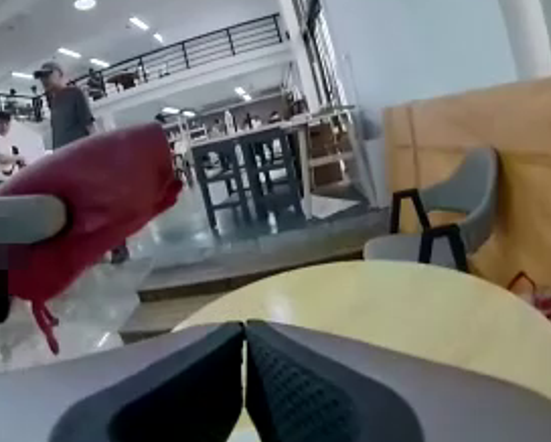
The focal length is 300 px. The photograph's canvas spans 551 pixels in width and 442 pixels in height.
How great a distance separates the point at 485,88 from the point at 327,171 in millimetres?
2462

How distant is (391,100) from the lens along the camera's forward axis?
1.881 metres

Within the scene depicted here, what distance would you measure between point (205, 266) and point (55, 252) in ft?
6.672

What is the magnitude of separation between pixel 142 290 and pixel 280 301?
169.4cm

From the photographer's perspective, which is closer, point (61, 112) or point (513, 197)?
point (513, 197)

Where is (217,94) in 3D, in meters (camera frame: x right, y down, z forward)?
(-0.918, -2.042, 4.540)

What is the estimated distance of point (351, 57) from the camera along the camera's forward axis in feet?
8.063

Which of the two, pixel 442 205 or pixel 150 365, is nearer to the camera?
pixel 150 365

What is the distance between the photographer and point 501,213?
3.240 ft

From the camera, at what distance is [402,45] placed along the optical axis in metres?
1.487

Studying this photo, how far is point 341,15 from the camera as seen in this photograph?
2.315 metres

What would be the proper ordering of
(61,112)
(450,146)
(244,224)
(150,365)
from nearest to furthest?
(150,365), (450,146), (61,112), (244,224)

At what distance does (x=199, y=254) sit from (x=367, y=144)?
1.527 m

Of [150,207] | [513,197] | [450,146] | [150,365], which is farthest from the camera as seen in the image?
[450,146]

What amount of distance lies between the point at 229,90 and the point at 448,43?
4.022 m

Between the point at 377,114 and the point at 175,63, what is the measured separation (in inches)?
135.36

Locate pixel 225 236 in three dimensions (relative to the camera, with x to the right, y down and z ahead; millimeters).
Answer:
(-417, 133, 2554)

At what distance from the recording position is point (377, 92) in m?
2.100

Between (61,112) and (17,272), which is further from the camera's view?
(61,112)

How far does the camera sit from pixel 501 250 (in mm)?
1015

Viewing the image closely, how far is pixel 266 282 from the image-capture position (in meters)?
0.645

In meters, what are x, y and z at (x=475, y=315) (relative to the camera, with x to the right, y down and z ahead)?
(0.284, 0.140, 0.400)

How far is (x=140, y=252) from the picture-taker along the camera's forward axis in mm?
2710
